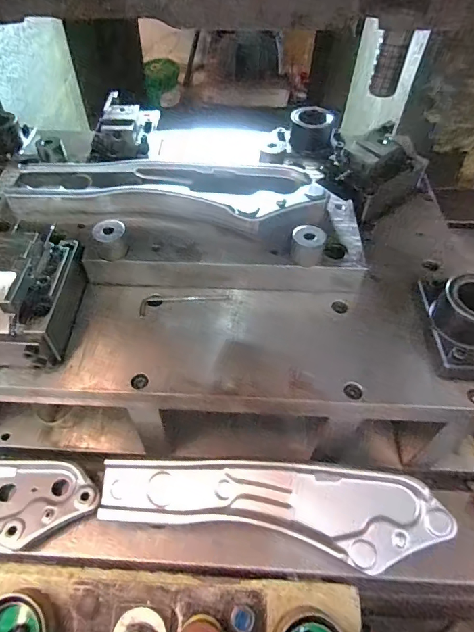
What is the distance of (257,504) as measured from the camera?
547 millimetres

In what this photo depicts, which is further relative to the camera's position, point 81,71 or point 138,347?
point 81,71

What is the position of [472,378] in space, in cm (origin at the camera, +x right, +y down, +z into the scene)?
(26.3, 6.8, 49.3)

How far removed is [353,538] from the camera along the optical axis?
0.530 m

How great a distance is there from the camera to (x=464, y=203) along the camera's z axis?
109.3cm

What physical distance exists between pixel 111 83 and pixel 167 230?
5.490ft

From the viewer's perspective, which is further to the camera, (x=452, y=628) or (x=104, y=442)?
(x=452, y=628)

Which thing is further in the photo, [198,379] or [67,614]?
[67,614]

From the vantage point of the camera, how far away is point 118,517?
552 millimetres

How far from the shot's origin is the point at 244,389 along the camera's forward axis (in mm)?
482

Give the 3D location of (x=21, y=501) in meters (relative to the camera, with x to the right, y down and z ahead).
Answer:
(-0.305, 0.258, 0.582)

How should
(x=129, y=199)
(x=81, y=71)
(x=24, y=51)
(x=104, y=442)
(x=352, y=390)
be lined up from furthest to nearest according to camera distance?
(x=81, y=71), (x=24, y=51), (x=104, y=442), (x=129, y=199), (x=352, y=390)

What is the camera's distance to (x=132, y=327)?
0.532 metres

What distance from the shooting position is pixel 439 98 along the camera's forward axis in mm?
893

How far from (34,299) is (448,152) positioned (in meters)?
0.964

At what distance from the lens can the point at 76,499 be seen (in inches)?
22.99

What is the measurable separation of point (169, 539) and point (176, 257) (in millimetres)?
384

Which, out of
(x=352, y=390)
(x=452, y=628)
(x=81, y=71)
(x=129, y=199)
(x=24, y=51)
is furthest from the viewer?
(x=81, y=71)

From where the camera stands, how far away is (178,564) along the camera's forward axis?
0.576 meters

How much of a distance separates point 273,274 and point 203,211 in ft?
0.409

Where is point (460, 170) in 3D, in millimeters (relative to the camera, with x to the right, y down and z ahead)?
(532, -354, 1035)

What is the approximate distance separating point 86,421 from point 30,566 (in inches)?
7.87

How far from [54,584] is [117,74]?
1.978 m
